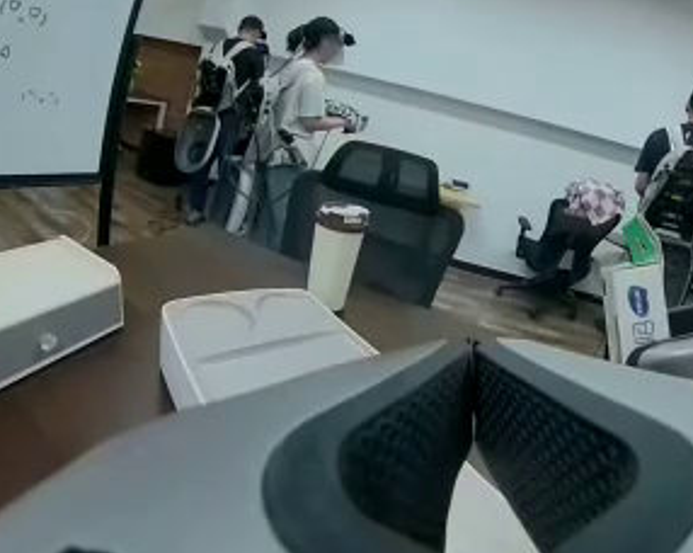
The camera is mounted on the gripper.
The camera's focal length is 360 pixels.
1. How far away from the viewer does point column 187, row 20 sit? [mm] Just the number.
3227
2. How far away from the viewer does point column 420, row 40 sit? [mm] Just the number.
2547
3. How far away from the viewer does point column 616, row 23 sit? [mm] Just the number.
1863
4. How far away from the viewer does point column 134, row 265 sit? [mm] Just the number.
660
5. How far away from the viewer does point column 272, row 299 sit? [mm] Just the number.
509
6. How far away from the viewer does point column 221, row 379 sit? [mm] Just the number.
364
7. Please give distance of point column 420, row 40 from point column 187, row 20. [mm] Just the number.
2495
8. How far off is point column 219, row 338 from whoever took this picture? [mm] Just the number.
416
